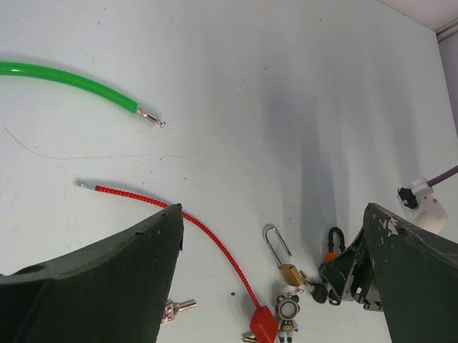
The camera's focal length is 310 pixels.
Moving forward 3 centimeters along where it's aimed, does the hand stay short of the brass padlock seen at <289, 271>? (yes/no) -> yes
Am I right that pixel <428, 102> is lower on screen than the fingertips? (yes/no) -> no
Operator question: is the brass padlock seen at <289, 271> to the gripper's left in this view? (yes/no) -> no
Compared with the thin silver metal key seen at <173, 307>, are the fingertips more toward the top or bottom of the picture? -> top
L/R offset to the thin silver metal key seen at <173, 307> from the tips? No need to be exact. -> left by 4 inches
